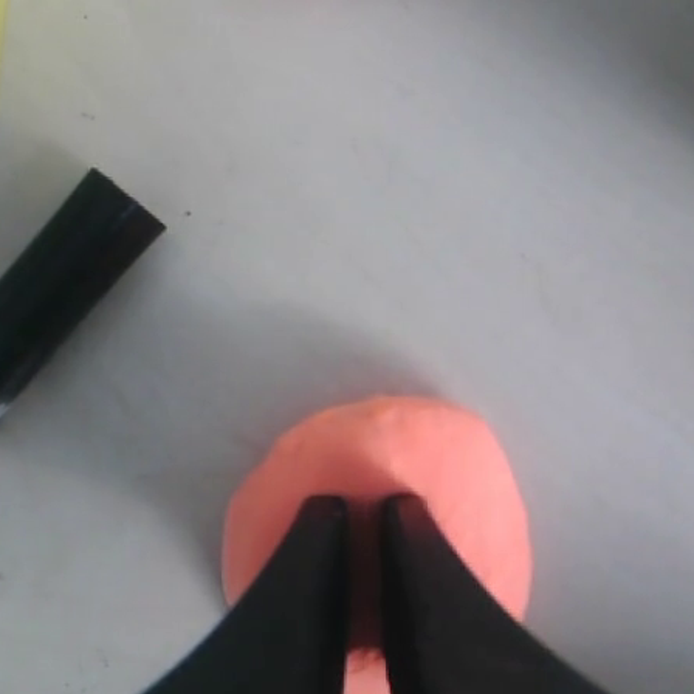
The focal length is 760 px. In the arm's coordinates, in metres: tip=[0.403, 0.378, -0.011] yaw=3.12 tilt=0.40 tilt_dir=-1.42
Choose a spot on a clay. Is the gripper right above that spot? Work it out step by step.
Clay: pixel (369, 450)
Going straight down, the gripper lands at: (368, 556)
Offset right in the image ≈ 0.001 m
Offset up in the image ≈ 0.016 m
Image right, in the arm's axes = (cos(yaw), sin(yaw)) = (cos(3.12), sin(3.12)) = (-1.000, 0.022)
Image up, in the arm's axes = (-sin(yaw), cos(yaw)) = (-0.022, -1.000)
Move = offset right × image right + offset up × image up = 0.001 × (-1.000, 0.022) + 0.016 × (-0.022, -1.000) = (-0.001, -0.016) m
New position = tip + move = (0.403, 0.378) + (-0.001, -0.016) = (0.402, 0.362) m
Distance to move = √((-0.001)² + (-0.016)²) = 0.016 m
Lined up (within 0.02 m)? 0.016 < 0.02, so yes
